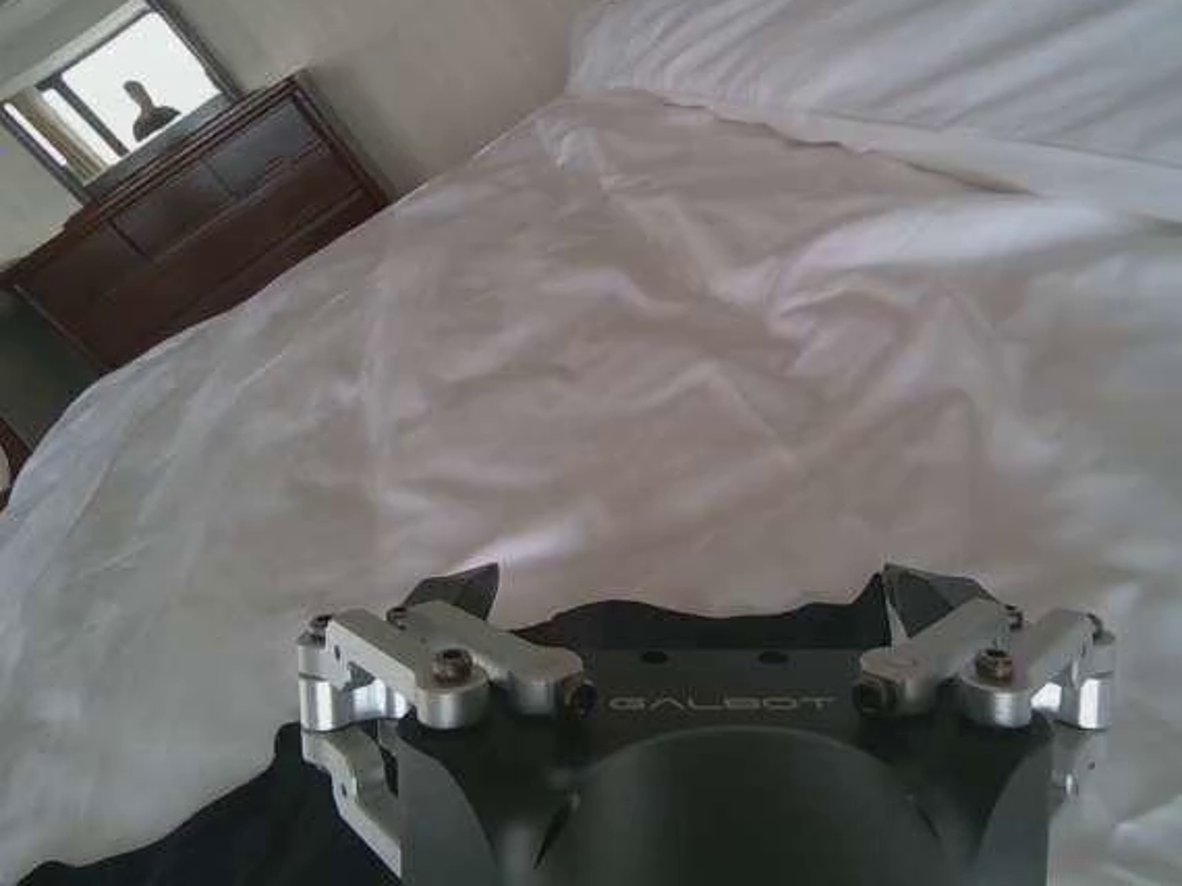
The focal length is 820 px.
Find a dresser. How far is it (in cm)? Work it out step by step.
Position in the image: (260, 189)
Edge pixels: (55, 326), (338, 137)
Size in pixels = √((338 − 55)² + (326 − 137)²) = 340 px
Physical size ≈ 112.8 cm
Distance = focal length × physical size / size in pixels = 820 × 112.8 / 340 = 272.0 cm
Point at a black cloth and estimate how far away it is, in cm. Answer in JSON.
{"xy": [274, 833], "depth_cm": 39.7}
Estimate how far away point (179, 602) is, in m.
0.615
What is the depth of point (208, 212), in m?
2.695
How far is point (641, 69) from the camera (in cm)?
104.8
